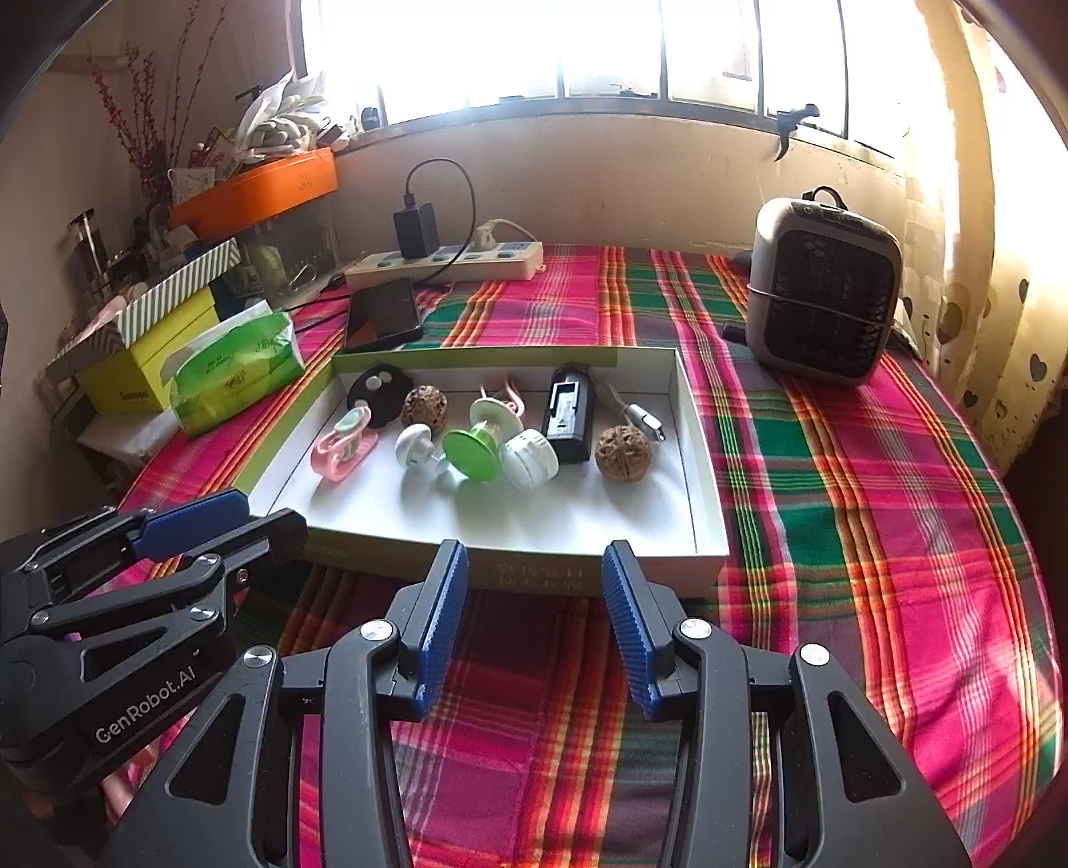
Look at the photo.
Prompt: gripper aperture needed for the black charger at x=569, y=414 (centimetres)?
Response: 2.6cm

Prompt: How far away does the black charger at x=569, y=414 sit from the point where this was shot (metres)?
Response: 0.220m

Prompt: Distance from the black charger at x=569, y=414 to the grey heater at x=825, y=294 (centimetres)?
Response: 20.2cm

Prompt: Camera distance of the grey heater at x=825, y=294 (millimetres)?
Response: 215mm

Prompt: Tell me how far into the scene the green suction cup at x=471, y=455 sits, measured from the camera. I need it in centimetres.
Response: 20.4cm

